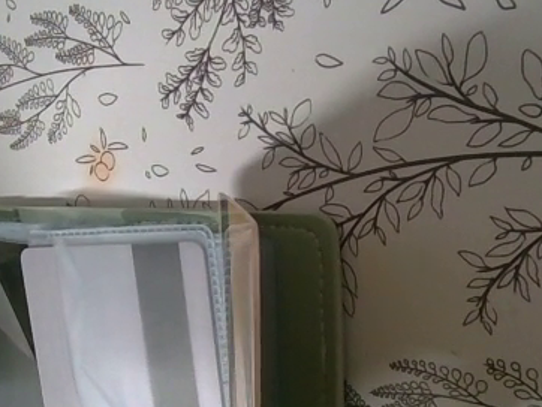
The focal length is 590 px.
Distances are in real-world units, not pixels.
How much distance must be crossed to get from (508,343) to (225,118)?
0.072 meters

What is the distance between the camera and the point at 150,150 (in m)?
0.141

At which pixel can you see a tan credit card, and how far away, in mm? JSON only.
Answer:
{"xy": [241, 307], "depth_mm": 120}

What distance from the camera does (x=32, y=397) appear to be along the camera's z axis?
16.7 cm

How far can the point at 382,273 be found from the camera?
114mm

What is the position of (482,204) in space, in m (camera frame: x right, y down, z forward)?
(0.036, 0.000, 0.102)

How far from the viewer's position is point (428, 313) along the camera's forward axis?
11.0cm

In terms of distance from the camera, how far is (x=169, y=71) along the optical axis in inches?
5.27

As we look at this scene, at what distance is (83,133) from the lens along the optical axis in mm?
153

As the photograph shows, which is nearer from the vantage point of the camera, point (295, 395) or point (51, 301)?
point (295, 395)

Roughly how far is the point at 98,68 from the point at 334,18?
0.065 metres

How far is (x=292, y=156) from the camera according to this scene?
12.0cm

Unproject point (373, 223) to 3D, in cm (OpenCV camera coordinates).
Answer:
(2.0, 0.4, 11.3)

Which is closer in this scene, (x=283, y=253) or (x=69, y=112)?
(x=283, y=253)

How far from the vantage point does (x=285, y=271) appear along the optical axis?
122 mm

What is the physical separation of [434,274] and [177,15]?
78 millimetres

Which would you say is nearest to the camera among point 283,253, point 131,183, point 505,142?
point 505,142
